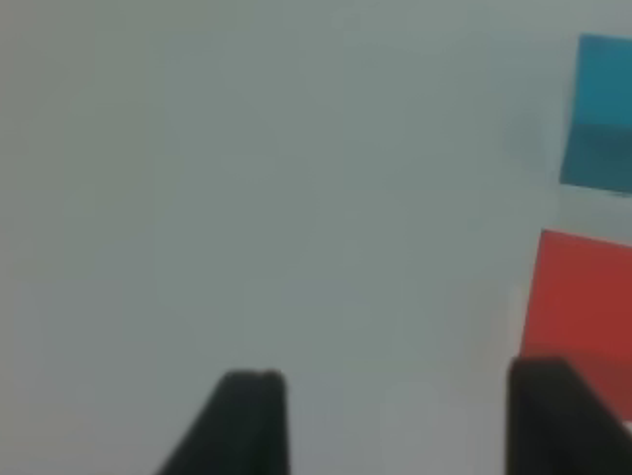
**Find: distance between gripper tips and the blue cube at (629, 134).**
About 0.299 meters

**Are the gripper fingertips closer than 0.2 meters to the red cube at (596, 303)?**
No

